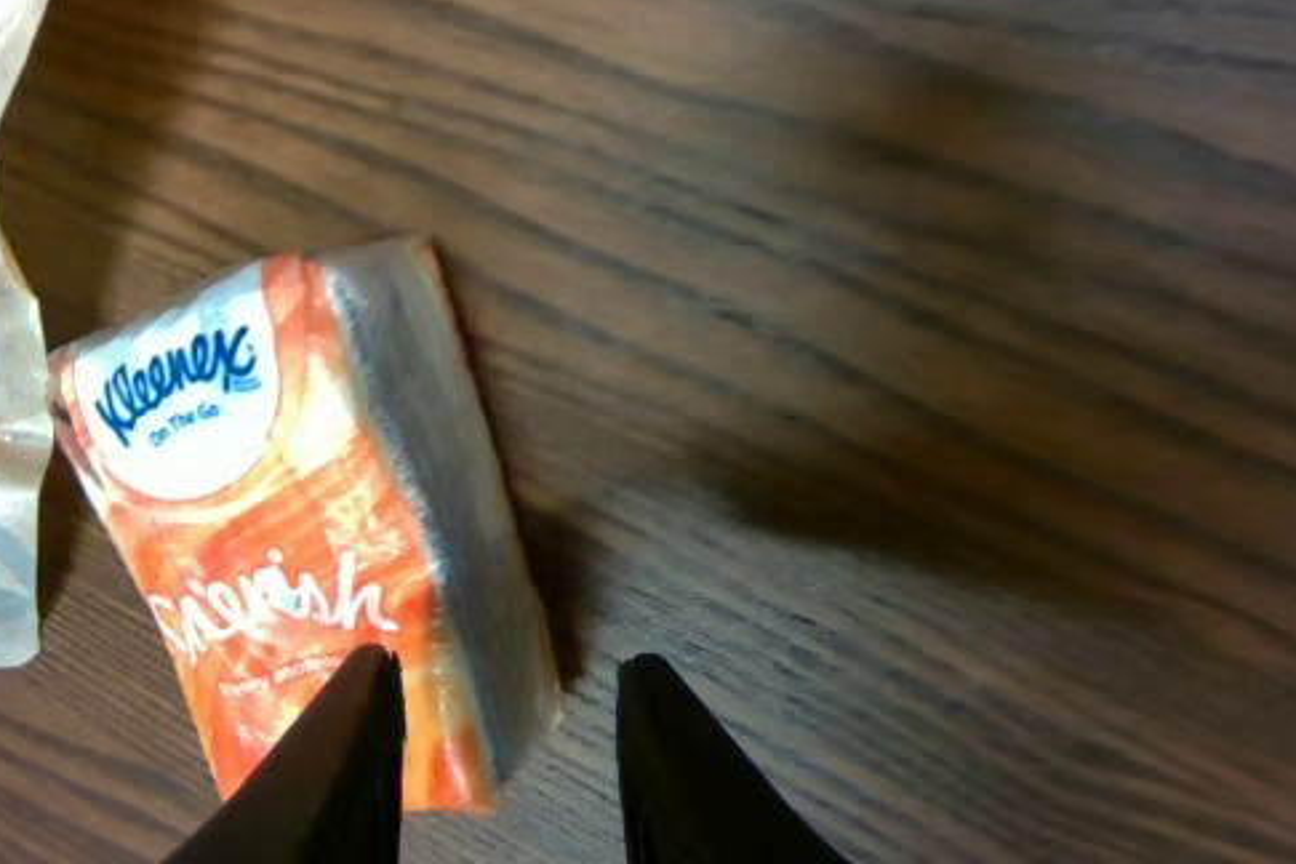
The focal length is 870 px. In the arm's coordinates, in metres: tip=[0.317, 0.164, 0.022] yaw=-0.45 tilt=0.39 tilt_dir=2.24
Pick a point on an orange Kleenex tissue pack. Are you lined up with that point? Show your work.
Orange Kleenex tissue pack: pixel (276, 438)
Where the gripper would land: (607, 575)
Error right in the image ≈ -0.034 m
Error up in the image ≈ 0.025 m
Image right, in the arm's axes = (cos(yaw), sin(yaw)) = (cos(-0.45), sin(-0.45)) = (0.900, -0.435)
Image up, in the arm's axes = (-sin(yaw), cos(yaw)) = (0.435, 0.900)
Move = error right × image right + error up × image up = -0.034 × (0.900, -0.435) + 0.025 × (0.435, 0.900) = (-0.020, 0.037) m
Target = tip + move = (0.317, 0.164) + (-0.020, 0.037) = (0.297, 0.201) m
Distance to move = √((-0.020)² + 0.037²) = 0.042 m
Lined up (within 0.02 m)? 0.042 ≥ 0.02, so no
